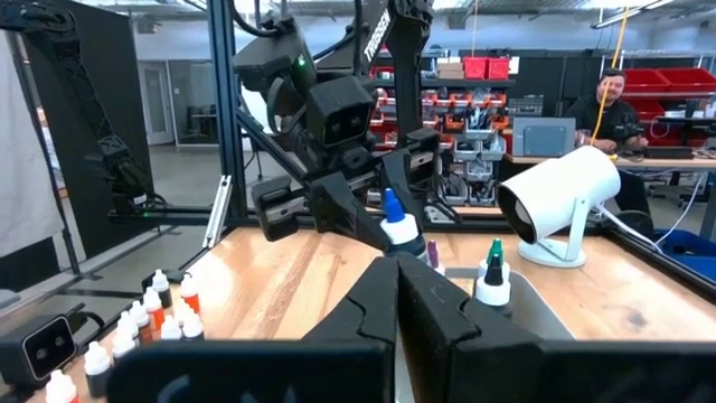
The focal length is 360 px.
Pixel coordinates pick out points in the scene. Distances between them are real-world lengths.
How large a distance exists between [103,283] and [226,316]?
238.6cm

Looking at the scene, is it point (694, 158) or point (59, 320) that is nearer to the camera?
point (59, 320)

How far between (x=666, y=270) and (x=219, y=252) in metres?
0.708

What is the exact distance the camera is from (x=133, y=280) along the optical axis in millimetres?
2334

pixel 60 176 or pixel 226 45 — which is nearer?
pixel 226 45

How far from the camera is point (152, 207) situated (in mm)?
785

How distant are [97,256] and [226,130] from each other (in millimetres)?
2371

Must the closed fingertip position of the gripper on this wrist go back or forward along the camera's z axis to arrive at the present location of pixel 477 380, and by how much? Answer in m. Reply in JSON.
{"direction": "back", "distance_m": 0.059}

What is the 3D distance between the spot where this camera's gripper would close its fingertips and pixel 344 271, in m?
0.456

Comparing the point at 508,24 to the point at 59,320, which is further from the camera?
the point at 508,24

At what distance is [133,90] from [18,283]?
1.365m

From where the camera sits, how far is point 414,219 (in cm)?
28.9

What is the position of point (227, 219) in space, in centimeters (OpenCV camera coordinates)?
(-26.6, 3.4, 72.8)

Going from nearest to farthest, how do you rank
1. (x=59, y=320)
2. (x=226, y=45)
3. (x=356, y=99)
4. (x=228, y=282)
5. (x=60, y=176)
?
(x=356, y=99)
(x=59, y=320)
(x=228, y=282)
(x=226, y=45)
(x=60, y=176)

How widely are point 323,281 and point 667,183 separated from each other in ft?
14.014

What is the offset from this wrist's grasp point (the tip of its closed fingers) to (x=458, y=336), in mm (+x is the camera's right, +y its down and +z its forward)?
(6, 3, -49)

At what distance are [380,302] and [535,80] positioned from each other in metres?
4.797

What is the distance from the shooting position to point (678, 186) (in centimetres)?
346.6

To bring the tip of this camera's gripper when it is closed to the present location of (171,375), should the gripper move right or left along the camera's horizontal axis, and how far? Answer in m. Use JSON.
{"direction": "left", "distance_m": 0.029}

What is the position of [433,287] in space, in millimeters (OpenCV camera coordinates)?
(16, 18, 80)

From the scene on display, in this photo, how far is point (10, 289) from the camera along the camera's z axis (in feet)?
6.226

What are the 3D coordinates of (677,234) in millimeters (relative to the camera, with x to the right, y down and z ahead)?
(2029, 200, 2293)

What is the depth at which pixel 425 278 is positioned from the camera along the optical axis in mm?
85

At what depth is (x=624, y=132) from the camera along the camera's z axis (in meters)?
2.224

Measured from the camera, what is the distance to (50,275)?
212.7 centimetres

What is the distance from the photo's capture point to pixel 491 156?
216.8 cm

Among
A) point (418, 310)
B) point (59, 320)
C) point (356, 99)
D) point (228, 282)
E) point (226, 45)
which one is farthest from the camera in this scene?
point (226, 45)
